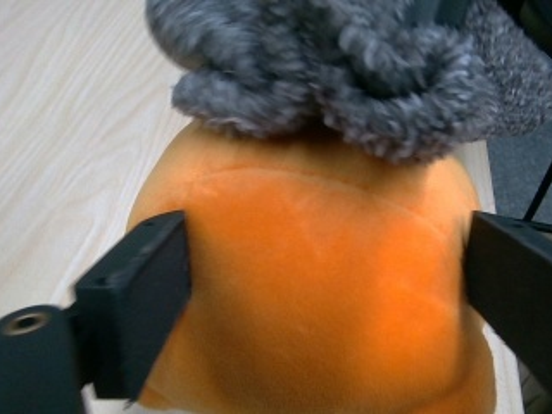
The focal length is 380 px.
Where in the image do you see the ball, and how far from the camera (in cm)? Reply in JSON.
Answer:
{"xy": [314, 285], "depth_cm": 8.3}

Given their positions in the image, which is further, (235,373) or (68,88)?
(68,88)

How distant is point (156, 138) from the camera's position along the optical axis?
10.21 inches

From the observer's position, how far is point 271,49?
89 mm

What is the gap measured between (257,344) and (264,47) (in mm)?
70

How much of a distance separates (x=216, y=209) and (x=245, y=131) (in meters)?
0.019

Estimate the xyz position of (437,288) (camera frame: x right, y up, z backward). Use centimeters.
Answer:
(3.7, -1.9, -8.4)

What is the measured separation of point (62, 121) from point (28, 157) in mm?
36

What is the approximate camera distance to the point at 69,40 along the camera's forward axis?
1.094 ft

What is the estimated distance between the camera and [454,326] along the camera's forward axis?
0.276ft

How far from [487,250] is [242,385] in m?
0.066

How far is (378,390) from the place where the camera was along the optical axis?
8.3 cm

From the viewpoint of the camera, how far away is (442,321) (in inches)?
3.27

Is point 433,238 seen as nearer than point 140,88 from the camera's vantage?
Yes

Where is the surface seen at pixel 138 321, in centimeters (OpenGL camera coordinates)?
(-2.4, -2.0, -6.7)

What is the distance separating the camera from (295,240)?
8.4 cm

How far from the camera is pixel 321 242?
8.3cm

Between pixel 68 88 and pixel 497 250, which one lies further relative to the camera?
pixel 68 88
